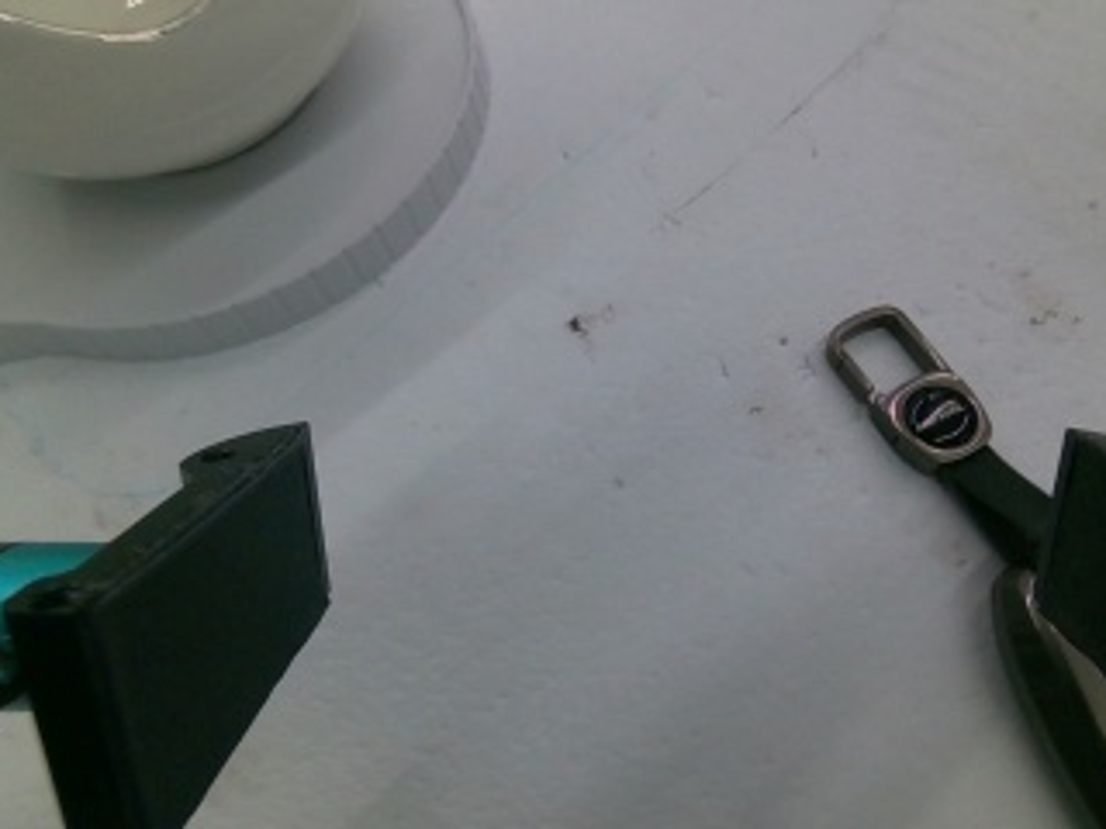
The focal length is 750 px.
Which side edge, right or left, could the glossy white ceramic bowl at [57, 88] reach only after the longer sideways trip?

right

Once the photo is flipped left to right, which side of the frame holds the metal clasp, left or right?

left

